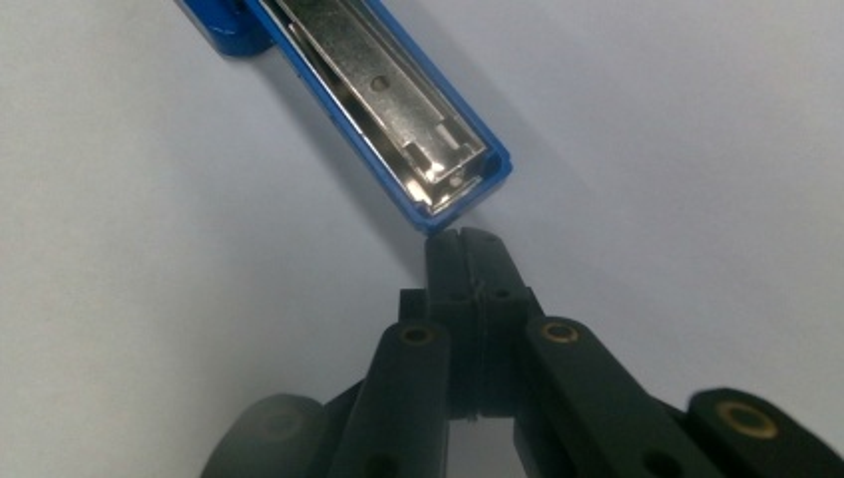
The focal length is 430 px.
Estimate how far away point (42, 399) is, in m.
0.114
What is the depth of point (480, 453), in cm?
11.1
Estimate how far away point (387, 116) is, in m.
0.094
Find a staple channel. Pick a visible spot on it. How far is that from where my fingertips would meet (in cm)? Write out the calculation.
Where the fingertips would meet: pixel (455, 263), depth ≈ 11.2 cm
Staple channel: pixel (399, 110), depth ≈ 9.4 cm
Forward = object depth - fingertip depth = 9.4 - 11.2 = -1.8 cm
Right of the fingertips ≈ -1.4 cm
Down from the fingertips ≈ -3.4 cm
Distance = √(forward² + right² + down²) = √((-1.8)² + (-1.4)² + (-3.4)²) = 4.1 cm
